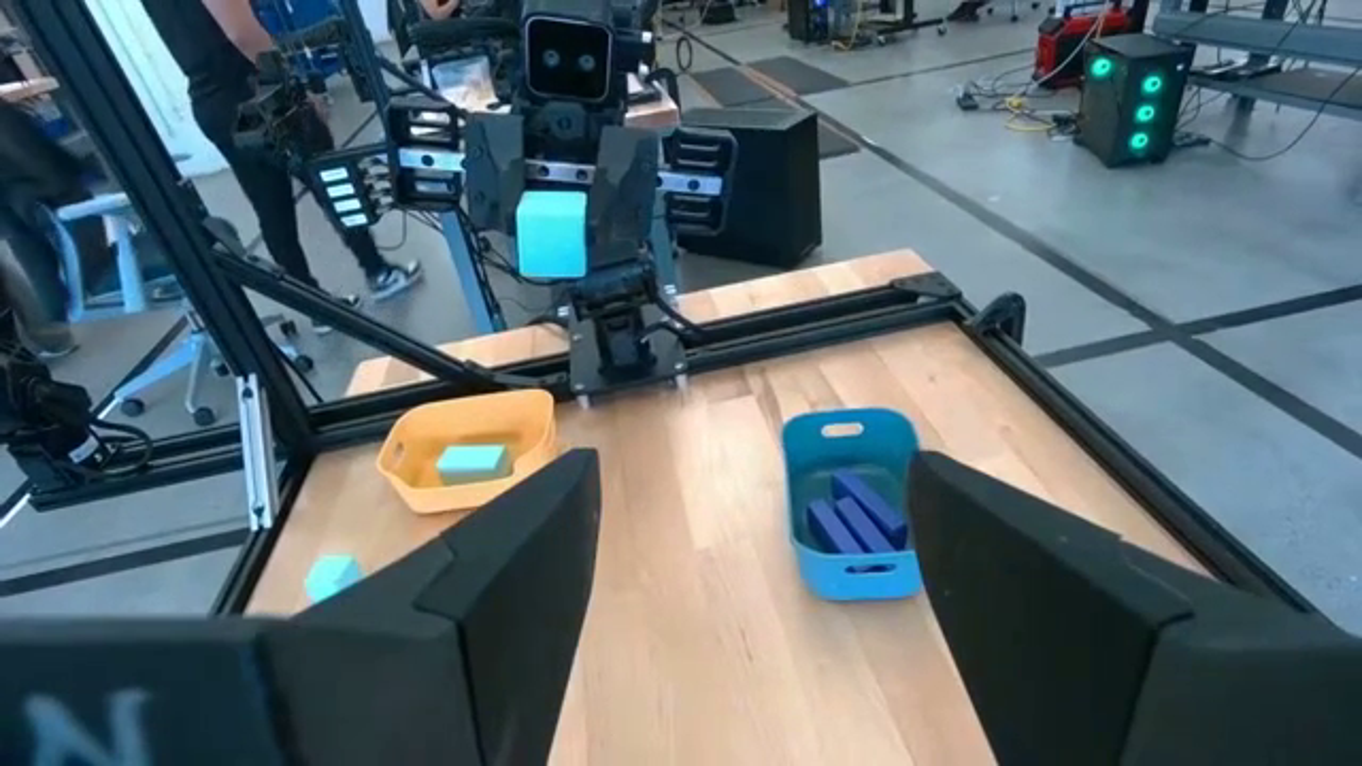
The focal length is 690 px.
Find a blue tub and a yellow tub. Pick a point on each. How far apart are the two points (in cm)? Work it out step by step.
Blue tub: at (856, 507), depth ≈ 52.6 cm
Yellow tub: at (477, 420), depth ≈ 66.6 cm
Gap across the image ≈ 33.5 cm
Depth gap = 66.6 − 52.6 = 14.0 cm
Straight-line distance = √(gap across the image² + depth gap²) = √(33.5² + 14.0²) = 36.3 cm
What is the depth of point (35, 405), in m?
0.666
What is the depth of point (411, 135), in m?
0.381
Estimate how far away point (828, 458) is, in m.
0.583
